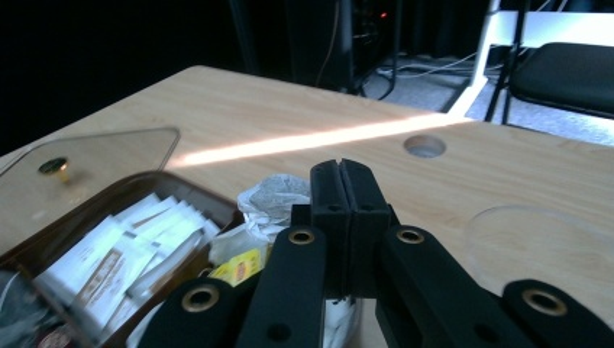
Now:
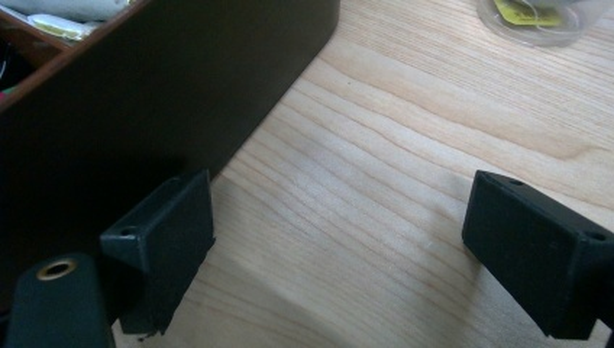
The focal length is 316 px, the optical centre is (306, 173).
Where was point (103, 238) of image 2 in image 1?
on the gripper
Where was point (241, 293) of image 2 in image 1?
out of view
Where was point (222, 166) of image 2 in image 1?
out of view
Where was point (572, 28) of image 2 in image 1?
out of view
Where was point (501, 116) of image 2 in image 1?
out of view
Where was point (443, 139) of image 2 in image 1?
out of view
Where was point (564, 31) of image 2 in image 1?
out of view
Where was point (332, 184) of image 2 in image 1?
out of view
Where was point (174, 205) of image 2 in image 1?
on the gripper
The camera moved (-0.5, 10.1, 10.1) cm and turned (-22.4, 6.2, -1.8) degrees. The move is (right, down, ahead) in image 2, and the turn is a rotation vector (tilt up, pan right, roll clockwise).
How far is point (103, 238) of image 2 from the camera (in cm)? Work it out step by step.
Same point in image 1: it moves with the camera, so can't triangulate
Depth ≈ 5.5 cm
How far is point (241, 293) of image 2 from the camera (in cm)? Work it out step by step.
Same point in image 1: out of view, so can't triangulate
Depth ≈ 9.3 cm
